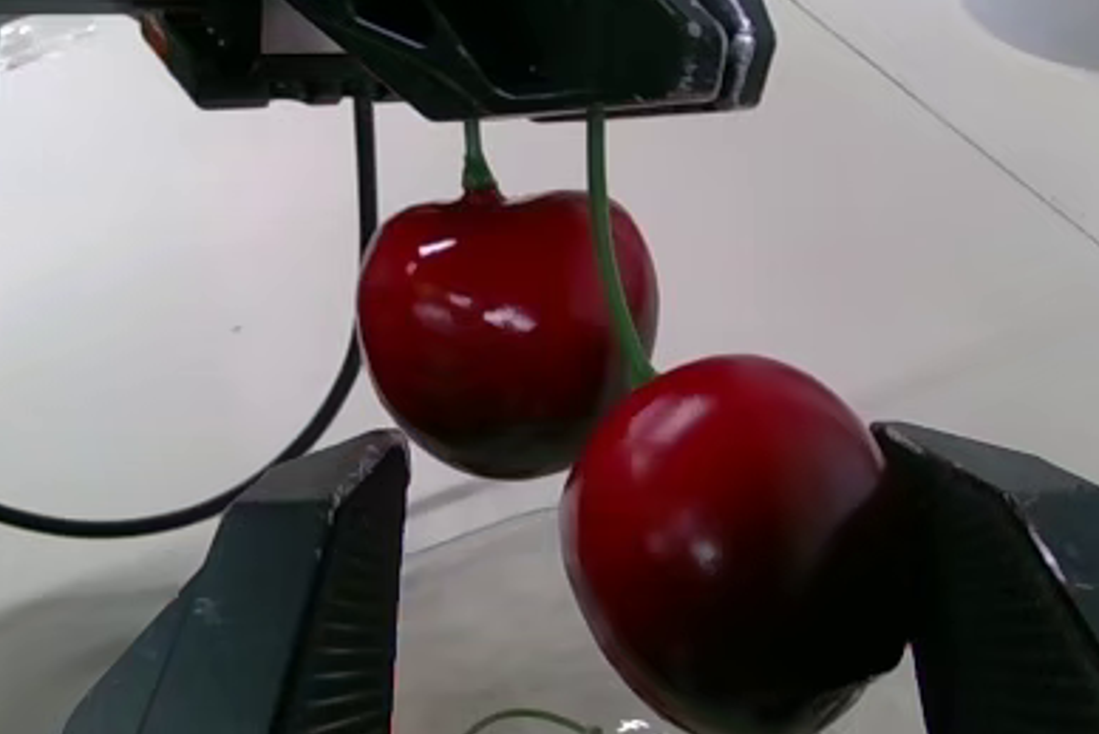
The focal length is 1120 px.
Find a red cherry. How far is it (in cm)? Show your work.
Position in the image: (488, 344)
Opposite edges: (460, 201), (516, 478)
Apparent span = √((516 - 460)² + (478 - 201)²) = 283 px
Real span ≈ 2.8 cm
Distance = focal length · real span / apparent span = 1120 · 2.8 / 283 = 11.1 cm
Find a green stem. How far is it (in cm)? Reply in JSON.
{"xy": [638, 369], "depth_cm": 10.0}
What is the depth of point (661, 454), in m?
0.087
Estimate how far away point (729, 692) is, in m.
0.085
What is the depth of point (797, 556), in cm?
8.3
